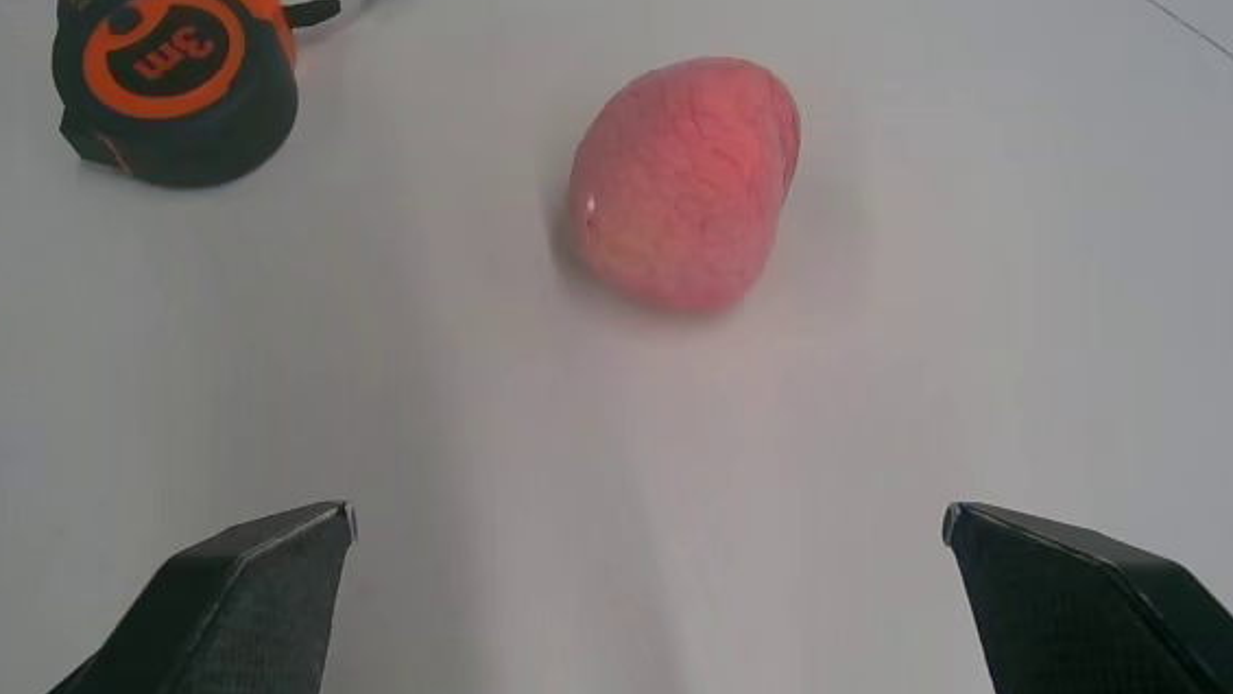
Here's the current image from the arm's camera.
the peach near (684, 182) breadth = 2 inches
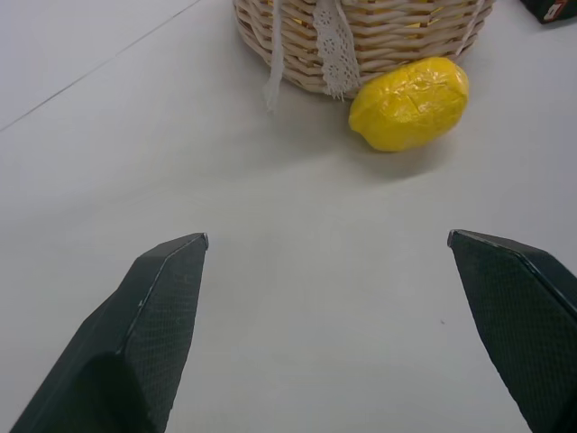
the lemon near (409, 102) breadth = 2 inches
